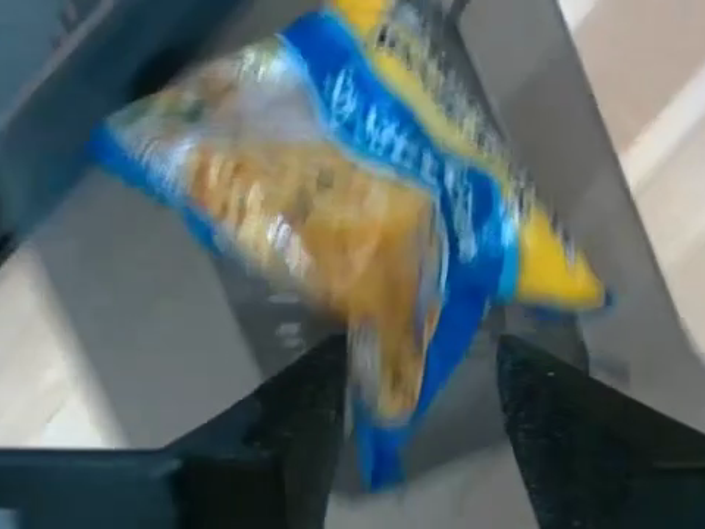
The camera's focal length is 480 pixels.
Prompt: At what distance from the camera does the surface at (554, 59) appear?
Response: 18.3 centimeters

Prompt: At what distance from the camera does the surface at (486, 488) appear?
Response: 18.8 centimeters

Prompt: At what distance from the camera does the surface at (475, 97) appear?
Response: 18.3 centimeters

